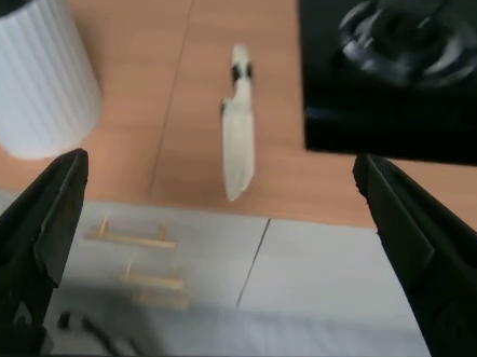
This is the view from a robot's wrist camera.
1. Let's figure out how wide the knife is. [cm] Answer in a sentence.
That'd be about 4.3 centimetres.
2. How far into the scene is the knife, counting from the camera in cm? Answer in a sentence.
It's about 47.3 centimetres away.
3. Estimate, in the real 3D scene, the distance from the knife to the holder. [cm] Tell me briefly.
Roughly 27.3 centimetres in a straight line.
